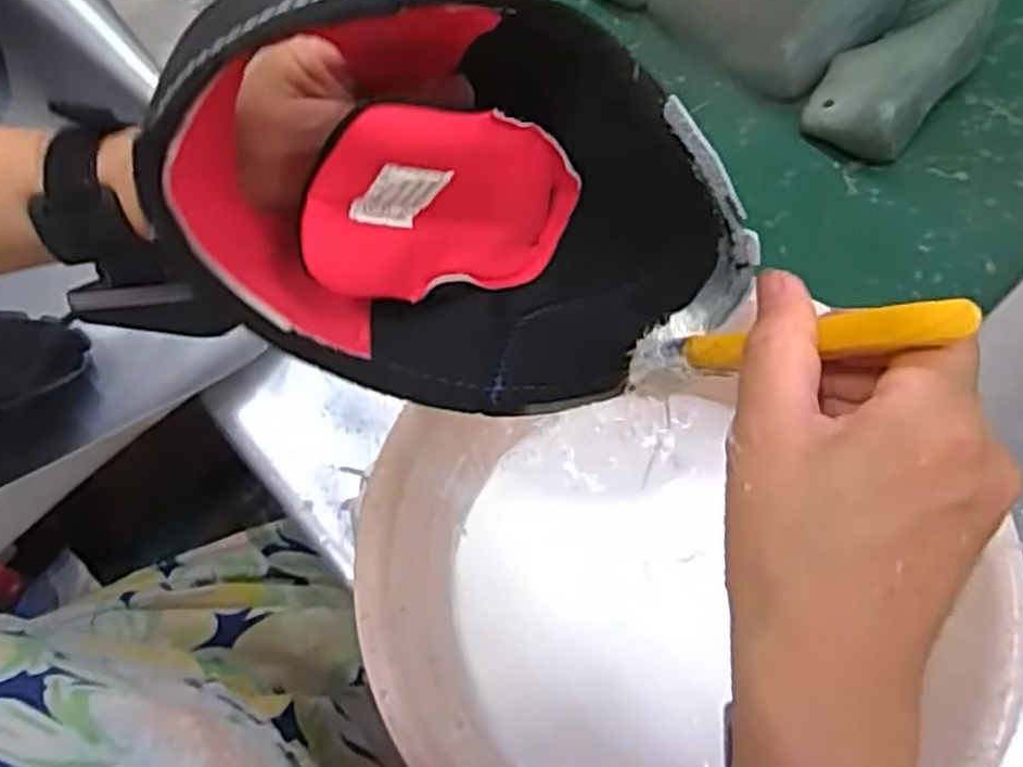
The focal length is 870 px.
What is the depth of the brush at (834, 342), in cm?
28.8
